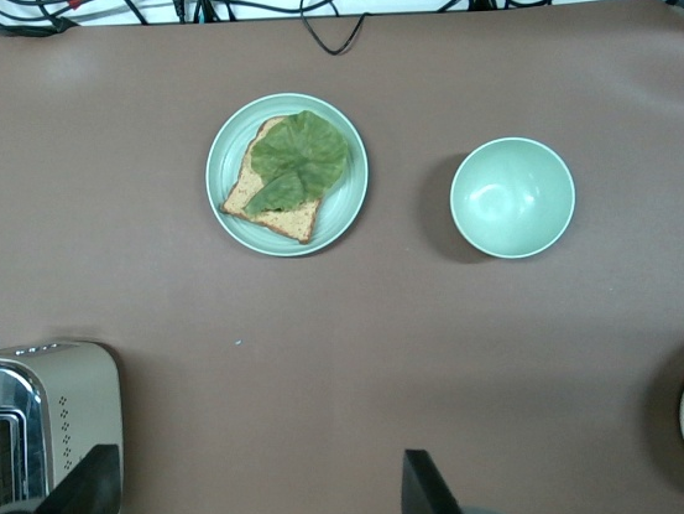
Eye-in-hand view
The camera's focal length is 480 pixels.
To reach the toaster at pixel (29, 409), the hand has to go left.
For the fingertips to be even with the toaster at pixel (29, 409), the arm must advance 29 cm.
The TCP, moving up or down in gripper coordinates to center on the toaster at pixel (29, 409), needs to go 7 cm down.
